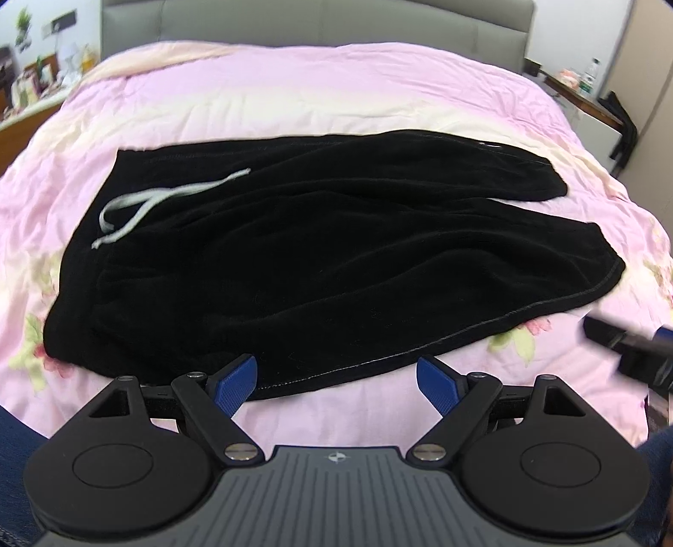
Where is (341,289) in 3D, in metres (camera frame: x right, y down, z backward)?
(0.005, 0.016, -0.305)

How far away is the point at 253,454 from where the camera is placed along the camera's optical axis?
58 millimetres

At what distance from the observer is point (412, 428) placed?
0.767 ft

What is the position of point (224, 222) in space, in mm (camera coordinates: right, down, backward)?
(-118, -54, -318)

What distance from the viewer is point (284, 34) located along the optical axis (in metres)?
0.863

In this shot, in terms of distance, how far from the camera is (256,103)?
21.32 inches

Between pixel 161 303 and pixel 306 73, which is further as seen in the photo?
pixel 306 73

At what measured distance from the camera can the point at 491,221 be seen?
0.405 meters

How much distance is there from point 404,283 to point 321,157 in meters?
0.210

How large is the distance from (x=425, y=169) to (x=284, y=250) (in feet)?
0.901

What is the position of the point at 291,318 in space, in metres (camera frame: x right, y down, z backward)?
(-0.040, 0.040, -0.280)

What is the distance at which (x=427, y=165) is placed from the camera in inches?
18.49

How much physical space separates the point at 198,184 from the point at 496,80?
2.996ft

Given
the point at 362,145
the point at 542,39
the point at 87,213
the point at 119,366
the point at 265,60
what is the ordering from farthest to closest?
the point at 542,39 → the point at 265,60 → the point at 362,145 → the point at 87,213 → the point at 119,366

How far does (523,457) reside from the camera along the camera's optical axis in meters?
0.049

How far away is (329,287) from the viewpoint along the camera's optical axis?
12.01 inches

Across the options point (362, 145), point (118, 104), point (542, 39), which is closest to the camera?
point (362, 145)

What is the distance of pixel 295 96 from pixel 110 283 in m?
0.511

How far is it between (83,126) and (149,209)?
0.441 meters

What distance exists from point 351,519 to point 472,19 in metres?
1.439

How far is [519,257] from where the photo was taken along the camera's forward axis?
14.38 inches

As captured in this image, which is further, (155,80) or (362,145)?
(155,80)
